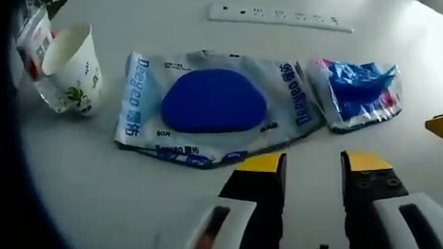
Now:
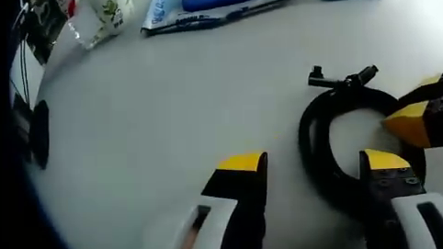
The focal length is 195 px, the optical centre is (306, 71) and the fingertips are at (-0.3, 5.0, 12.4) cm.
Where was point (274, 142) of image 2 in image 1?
out of view
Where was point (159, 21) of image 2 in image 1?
[134, 133]
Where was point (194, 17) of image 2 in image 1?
[179, 149]
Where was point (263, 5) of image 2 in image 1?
[266, 149]
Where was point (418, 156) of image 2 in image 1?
out of view
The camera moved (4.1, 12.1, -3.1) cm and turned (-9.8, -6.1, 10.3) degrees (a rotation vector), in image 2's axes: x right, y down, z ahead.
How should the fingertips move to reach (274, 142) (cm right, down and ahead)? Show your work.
In image 1: out of view, so can't triangulate
Estimated depth ≈ 13.3 cm
Right of the camera ≈ -2.3 cm
Down from the camera ≈ 5.2 cm
From the fingertips = (right, down, depth) - fingertips = (-2.3, 5.2, 13.3) - (-0.3, 5.0, 12.4) = (-2.0, 0.2, 0.9) cm
Would closing now pinch that exact spot? maybe
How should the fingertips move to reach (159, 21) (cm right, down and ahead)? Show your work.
In image 1: (134, 133)
Lens distortion: too large to triangulate
Estimated depth ≈ 17.8 cm
Right of the camera ≈ -17.6 cm
Down from the camera ≈ -5.9 cm
From the fingertips = (right, down, depth) - fingertips = (-17.6, -5.9, 17.8) - (-0.3, 5.0, 12.4) = (-17.3, -10.9, 5.4) cm
Would closing now pinch that exact spot? no
